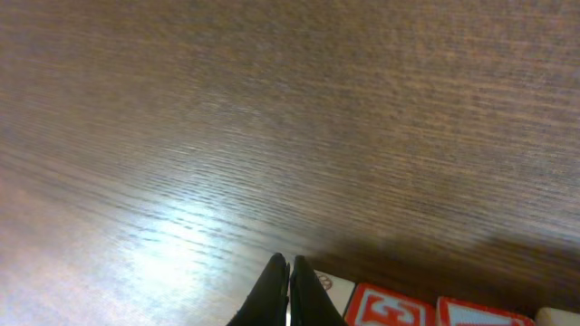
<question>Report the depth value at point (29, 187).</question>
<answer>Around 0.225 m.</answer>
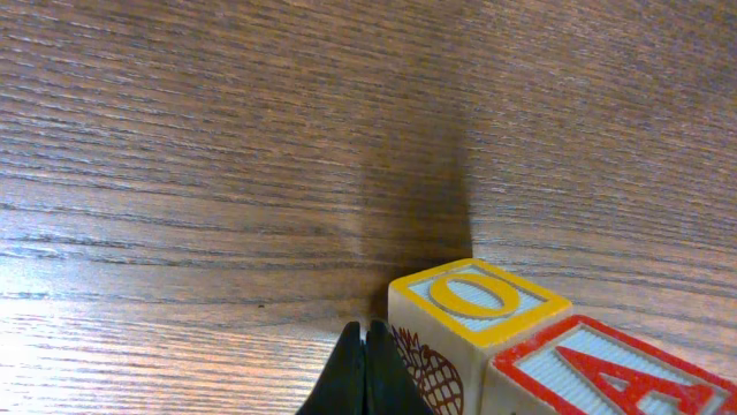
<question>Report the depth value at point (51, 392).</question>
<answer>Around 0.091 m.</answer>
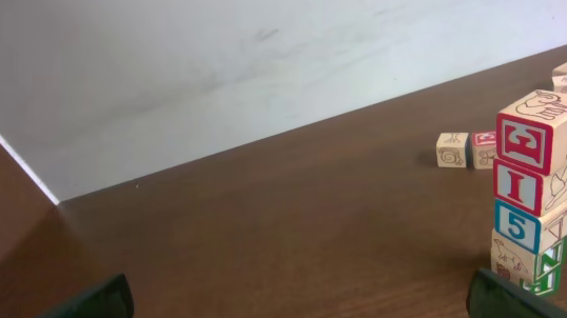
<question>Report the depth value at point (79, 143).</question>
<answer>Around 0.656 m.</answer>
